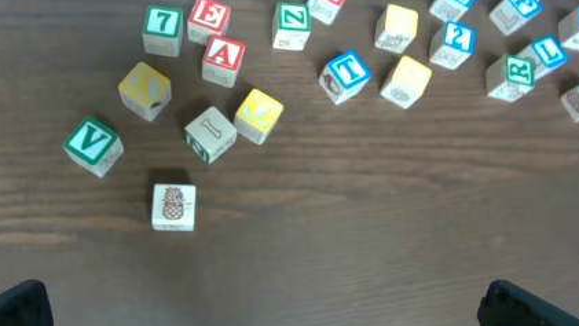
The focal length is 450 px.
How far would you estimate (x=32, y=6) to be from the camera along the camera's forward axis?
1.244 ft

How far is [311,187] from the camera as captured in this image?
1.251 feet

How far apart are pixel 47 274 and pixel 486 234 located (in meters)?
0.359

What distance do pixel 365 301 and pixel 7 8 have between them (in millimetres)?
395

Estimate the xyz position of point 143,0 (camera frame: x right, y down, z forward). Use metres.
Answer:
(-0.136, -0.152, 0.404)

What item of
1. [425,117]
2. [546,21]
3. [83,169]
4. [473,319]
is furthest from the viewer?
[546,21]

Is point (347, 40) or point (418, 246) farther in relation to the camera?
point (347, 40)

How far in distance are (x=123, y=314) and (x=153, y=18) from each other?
23.6 centimetres

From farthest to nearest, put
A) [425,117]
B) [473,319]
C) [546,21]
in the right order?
[546,21], [425,117], [473,319]

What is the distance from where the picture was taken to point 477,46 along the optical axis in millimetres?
467

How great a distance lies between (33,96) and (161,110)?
10.5 centimetres

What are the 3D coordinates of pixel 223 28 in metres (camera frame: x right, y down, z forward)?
(-0.058, -0.117, 0.380)

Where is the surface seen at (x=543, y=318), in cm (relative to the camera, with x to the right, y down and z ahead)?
(4.4, 2.7, 8.1)

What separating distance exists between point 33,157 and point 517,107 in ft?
1.460

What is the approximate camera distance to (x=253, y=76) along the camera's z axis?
40.3 cm

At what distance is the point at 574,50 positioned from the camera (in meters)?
0.493

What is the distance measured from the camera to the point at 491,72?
0.448m

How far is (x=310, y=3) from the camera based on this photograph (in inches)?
16.62

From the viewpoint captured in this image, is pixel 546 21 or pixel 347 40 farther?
pixel 546 21

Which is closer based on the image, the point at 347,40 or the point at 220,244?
the point at 220,244

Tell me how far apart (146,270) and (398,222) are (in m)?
0.210

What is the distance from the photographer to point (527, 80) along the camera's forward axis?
16.79 inches

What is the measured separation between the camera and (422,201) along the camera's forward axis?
400 mm
